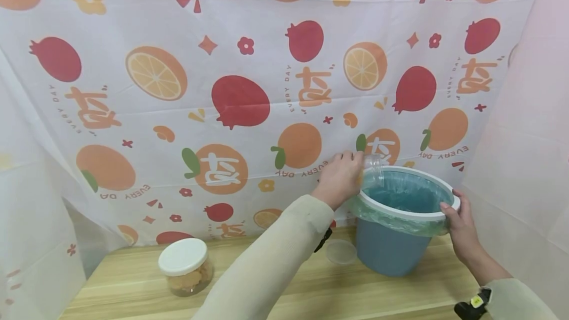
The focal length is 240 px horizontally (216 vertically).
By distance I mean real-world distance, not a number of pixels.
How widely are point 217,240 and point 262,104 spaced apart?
0.470 m

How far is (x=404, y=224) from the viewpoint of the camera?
45.1 cm

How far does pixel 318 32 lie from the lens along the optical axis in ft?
1.504

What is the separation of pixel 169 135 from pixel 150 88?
10.4cm

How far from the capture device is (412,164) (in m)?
0.677

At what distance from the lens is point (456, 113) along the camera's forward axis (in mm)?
614

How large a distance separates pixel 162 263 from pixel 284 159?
36.6 centimetres

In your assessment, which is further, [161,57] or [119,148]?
[119,148]

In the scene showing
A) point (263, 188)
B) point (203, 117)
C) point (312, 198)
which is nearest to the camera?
point (312, 198)

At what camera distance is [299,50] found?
46.7 cm

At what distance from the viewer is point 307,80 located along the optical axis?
1.633 feet

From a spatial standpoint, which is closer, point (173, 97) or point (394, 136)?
point (173, 97)

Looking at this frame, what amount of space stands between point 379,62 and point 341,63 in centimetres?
8.6

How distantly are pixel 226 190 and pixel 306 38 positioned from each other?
419 mm

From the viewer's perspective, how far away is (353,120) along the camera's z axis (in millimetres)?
557

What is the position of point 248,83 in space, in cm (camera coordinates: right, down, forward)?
(-7.0, -16.9, 48.0)

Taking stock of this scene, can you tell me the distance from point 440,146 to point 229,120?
591mm

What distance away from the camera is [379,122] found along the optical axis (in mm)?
581

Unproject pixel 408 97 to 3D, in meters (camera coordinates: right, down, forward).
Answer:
(0.306, -0.171, 0.567)

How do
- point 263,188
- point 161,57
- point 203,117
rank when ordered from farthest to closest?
1. point 263,188
2. point 203,117
3. point 161,57

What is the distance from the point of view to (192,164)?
55.2cm

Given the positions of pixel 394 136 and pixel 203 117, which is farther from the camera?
pixel 394 136

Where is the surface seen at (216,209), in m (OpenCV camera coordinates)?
(-0.180, 0.147, 0.637)
